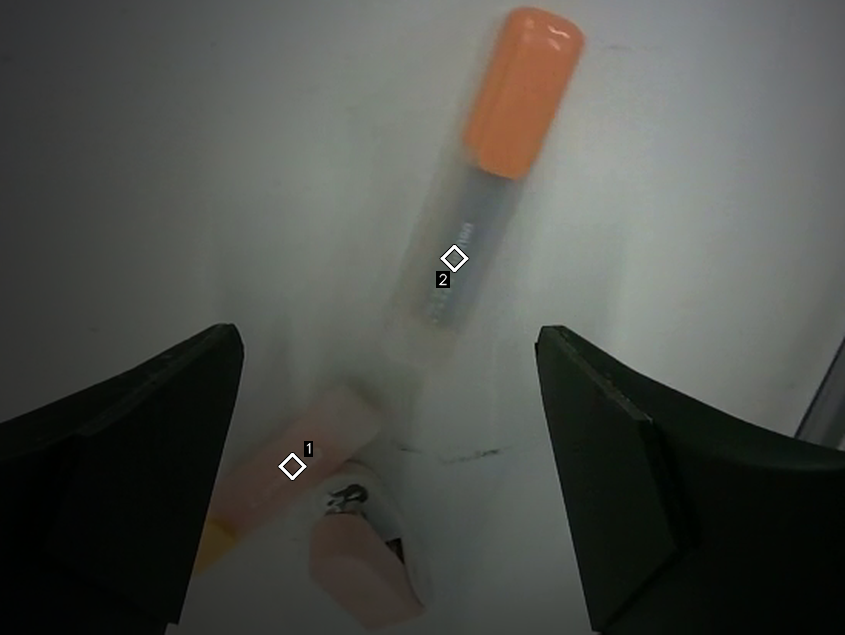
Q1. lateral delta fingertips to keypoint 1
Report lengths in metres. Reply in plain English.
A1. Close to 0.037 m to the left.

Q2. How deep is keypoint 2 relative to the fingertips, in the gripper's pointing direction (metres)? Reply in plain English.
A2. 0.039 m or so.

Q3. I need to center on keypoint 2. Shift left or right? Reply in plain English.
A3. Hmm, right.

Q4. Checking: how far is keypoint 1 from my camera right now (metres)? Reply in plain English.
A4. Roughly 0.217 m.

